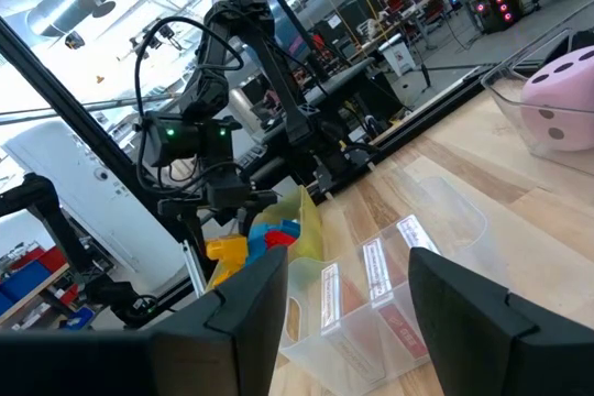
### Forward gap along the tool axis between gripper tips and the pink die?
approx. 259 mm

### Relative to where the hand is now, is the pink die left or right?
right

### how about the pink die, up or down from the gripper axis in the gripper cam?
up

